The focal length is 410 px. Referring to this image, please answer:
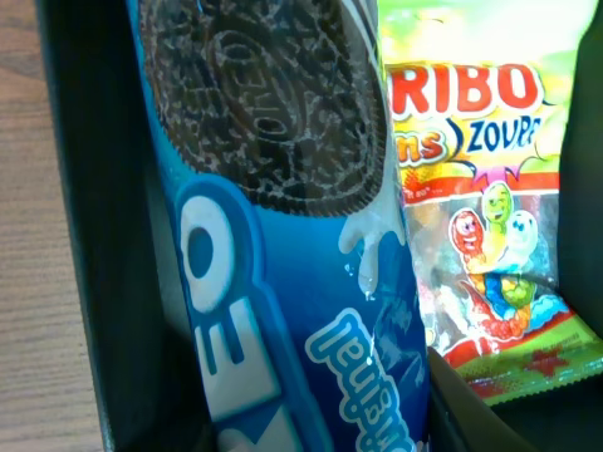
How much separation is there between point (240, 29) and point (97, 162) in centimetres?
7.2

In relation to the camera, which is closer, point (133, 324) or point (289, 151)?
point (289, 151)

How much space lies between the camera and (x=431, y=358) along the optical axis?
8.3 centimetres

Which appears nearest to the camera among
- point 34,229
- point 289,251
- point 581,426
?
point 289,251

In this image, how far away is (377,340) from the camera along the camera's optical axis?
2.45 inches

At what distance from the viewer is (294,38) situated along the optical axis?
0.206 feet

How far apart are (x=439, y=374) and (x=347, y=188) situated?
0.041 meters

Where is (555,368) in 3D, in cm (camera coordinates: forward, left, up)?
(17.0, -11.1, -6.2)

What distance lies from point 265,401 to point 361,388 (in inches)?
0.57

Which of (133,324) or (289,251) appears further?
(133,324)

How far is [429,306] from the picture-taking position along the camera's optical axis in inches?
6.62

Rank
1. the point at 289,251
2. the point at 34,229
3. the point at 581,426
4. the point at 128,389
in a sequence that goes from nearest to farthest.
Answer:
the point at 289,251 < the point at 128,389 < the point at 581,426 < the point at 34,229

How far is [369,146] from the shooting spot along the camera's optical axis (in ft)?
0.220

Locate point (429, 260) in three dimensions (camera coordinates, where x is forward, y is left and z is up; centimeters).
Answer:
(17.0, -5.4, -1.5)

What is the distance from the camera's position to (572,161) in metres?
0.179

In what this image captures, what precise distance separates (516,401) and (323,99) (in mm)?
167

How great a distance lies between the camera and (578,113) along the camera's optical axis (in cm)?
17.3

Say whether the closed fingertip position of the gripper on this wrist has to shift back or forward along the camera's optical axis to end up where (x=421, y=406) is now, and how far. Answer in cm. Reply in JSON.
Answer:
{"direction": "back", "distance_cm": 2.6}

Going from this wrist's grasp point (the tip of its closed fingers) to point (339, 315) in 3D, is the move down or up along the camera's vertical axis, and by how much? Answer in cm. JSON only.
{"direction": "up", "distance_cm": 2.1}

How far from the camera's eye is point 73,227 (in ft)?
0.323

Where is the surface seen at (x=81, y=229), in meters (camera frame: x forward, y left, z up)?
(0.101, 0.053, -0.001)

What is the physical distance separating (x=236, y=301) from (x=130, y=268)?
82 millimetres

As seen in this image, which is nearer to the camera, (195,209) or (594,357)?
(195,209)

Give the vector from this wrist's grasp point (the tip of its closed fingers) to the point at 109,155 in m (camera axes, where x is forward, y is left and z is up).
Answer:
(0.029, 0.061, 0.055)

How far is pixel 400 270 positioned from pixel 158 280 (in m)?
0.119

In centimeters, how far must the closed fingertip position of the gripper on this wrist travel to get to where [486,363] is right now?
11.2

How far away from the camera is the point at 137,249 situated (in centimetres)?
14.0
